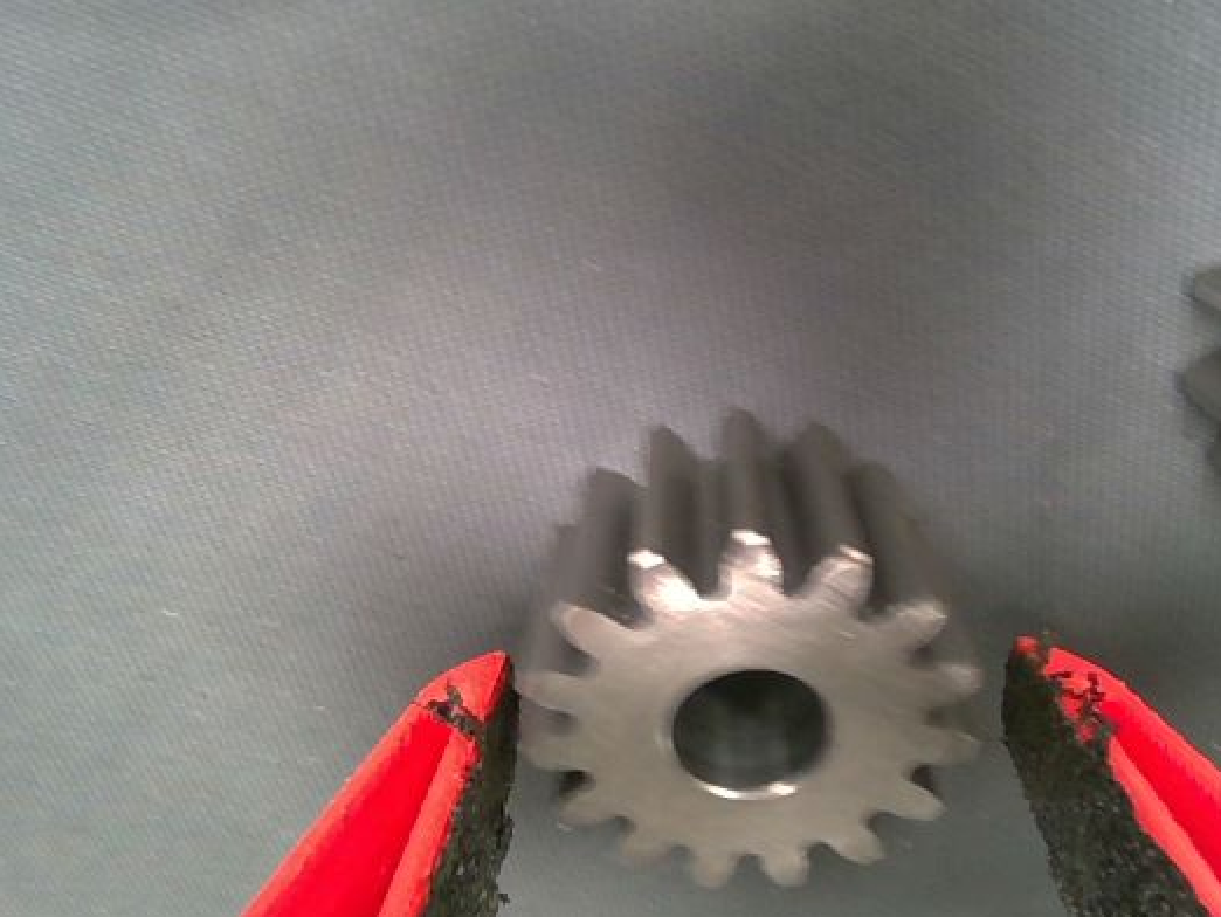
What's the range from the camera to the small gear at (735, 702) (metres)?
0.091
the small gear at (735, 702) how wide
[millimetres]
39
